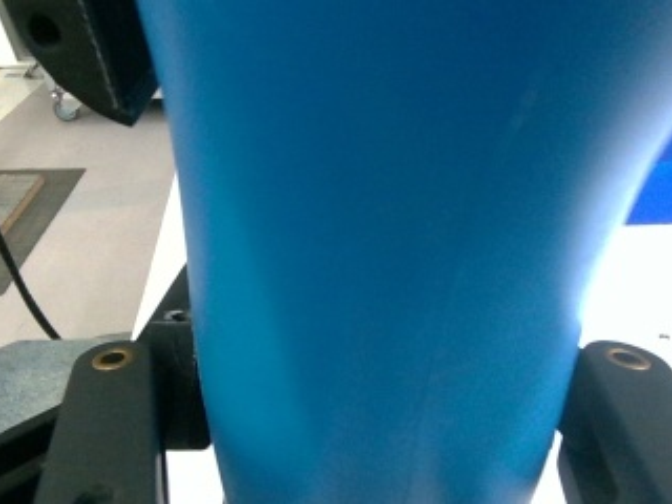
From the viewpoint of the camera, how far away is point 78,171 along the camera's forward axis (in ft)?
5.03

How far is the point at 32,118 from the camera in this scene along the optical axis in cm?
185.1

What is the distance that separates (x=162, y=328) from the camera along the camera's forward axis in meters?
0.08

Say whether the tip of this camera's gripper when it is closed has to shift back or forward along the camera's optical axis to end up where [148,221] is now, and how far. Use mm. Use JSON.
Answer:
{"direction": "forward", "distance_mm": 1208}

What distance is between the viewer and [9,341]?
932mm

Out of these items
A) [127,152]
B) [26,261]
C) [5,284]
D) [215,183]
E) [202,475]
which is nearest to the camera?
[215,183]

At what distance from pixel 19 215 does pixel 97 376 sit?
1.58 m

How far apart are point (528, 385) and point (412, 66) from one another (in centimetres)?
4.5

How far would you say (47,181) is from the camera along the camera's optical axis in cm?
147.5

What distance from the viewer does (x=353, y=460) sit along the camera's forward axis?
0.205ft

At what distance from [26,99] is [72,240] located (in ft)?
4.04

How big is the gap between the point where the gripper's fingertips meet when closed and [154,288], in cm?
16.6

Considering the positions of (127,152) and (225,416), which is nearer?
(225,416)

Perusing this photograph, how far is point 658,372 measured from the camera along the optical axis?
0.07m

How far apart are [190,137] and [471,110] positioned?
28 mm

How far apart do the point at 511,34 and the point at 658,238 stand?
12.29 inches

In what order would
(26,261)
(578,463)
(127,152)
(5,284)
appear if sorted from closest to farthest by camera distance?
(578,463) < (5,284) < (26,261) < (127,152)

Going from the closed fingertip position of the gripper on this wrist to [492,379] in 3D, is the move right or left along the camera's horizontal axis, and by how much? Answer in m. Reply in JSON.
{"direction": "right", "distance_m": 0.020}

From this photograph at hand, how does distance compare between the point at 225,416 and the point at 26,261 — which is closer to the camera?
the point at 225,416

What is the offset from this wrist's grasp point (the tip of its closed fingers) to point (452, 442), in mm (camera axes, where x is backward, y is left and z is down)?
(51, -16, 19)

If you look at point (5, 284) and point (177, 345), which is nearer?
point (177, 345)

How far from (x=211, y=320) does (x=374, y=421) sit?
2.5 cm

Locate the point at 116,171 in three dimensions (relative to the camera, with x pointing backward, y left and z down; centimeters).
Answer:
(-153.7, 76.9, -28.4)

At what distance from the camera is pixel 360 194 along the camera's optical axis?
0.04 meters

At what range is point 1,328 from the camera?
3.140 feet

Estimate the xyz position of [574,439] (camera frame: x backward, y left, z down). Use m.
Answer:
(-0.076, -0.038, 0.030)

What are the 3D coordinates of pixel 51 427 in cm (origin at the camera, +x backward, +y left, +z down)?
(-6.9, 4.5, 2.8)
